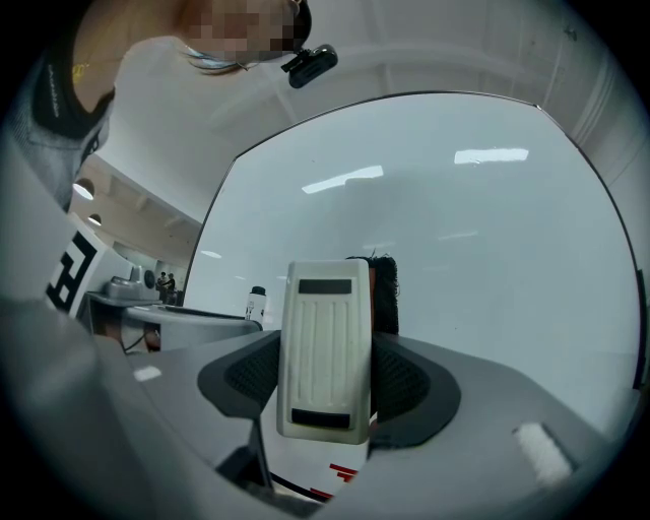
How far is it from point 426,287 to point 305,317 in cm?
14.0

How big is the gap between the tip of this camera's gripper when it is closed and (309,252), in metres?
0.136

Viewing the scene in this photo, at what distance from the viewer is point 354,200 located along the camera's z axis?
0.224m

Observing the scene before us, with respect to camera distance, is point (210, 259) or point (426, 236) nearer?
point (426, 236)

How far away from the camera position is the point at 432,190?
0.592 ft

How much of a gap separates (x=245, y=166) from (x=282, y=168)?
0.734ft

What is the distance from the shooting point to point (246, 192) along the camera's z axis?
1.207ft

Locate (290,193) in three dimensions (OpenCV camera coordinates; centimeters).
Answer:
(-7.0, -12.6, 28.8)

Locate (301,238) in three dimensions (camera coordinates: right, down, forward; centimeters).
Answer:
(-4.0, -3.0, 24.1)

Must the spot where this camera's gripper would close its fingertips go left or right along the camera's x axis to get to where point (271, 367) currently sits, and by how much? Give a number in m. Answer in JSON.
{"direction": "left", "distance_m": 0.024}

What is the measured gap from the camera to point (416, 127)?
0.225 metres

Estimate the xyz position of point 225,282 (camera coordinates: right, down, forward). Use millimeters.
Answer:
(-209, 54, 285)

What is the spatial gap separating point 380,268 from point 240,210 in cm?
37.5

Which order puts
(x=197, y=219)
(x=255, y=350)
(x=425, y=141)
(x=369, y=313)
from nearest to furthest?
(x=255, y=350) → (x=369, y=313) → (x=425, y=141) → (x=197, y=219)

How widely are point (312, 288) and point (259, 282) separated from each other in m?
0.190

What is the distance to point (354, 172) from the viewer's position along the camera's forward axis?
0.794 feet

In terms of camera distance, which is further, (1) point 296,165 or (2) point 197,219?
(2) point 197,219

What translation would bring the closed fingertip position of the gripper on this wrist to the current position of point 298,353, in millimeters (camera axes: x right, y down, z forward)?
(-9, 1, -31)

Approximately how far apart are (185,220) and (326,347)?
261.8cm

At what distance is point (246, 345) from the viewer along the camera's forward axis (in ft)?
0.210

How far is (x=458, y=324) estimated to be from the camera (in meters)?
0.126

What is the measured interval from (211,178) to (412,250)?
2.340 m

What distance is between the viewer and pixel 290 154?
344 millimetres

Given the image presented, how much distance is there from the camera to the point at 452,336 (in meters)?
0.124

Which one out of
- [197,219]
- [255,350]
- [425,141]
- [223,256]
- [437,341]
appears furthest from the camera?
[197,219]

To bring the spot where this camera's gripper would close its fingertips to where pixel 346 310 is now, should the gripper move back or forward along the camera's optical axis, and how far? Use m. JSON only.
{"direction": "back", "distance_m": 0.022}
